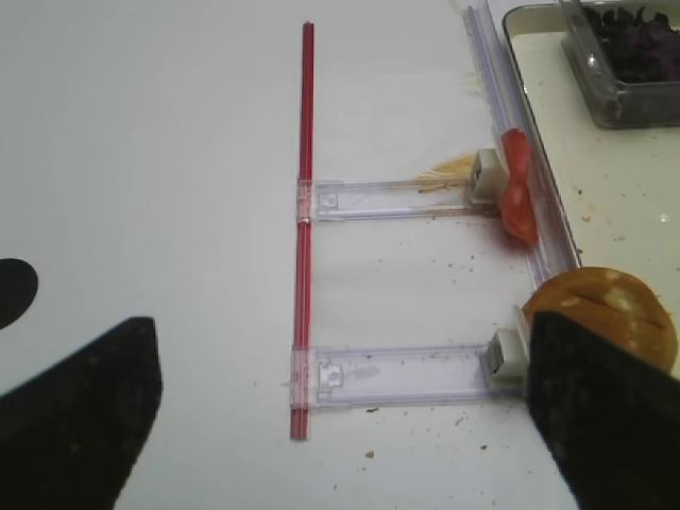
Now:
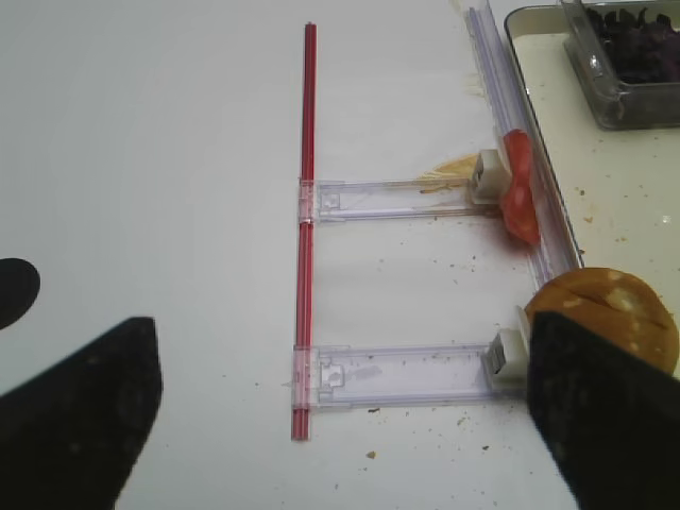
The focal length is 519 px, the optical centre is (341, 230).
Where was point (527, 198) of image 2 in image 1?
[525, 197]
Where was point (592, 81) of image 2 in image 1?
[590, 80]
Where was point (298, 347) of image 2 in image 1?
[296, 348]
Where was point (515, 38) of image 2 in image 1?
[513, 37]
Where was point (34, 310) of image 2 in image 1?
[32, 310]
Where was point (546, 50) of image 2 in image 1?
[544, 49]
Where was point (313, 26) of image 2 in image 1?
[311, 24]
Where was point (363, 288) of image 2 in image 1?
[362, 288]
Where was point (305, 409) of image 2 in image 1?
[304, 409]
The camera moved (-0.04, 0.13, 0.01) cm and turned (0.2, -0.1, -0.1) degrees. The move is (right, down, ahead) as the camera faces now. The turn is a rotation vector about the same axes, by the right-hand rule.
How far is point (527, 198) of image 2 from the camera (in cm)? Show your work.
Same point in image 1: (525, 197)
Lens distortion: small
Without the rotation = (525, 197) rotated by (-0.2, 0.1, 0.1) degrees = (526, 199)
Parallax in x = 526 - 527 = -1 px, too small to triangulate
Depth ≈ 35.5 cm
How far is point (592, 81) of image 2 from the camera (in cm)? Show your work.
Same point in image 1: (590, 80)
Lens distortion: small
Without the rotation = (590, 80) rotated by (-0.2, 0.1, 0.1) degrees = (591, 82)
Parallax in x = 591 - 592 = -1 px, too small to triangulate
Depth ≈ 42.8 cm
